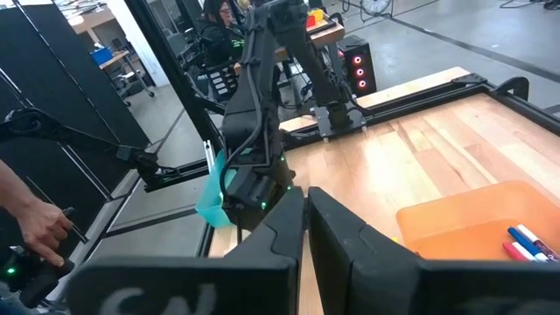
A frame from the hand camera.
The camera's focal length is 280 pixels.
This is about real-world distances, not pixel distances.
A straight line from the point at (493, 188) to the point at (61, 101) would be 11.2 feet long.
How much farther the point at (61, 101) is than the point at (240, 269) from the camera: 8.9 feet.
Comparing how far the point at (145, 236) and the point at (411, 227) are from the camera, the farther is the point at (145, 236).
From the lens, the point at (149, 84) is about 17.8 feet away.
The distance separating the point at (149, 84) and the point at (409, 38) is roughly 14.9 feet.
The point at (409, 38) lies at roughly 12.4 feet from the camera.
distance from the point at (240, 269) to the point at (145, 236) is roughly 8.2 feet
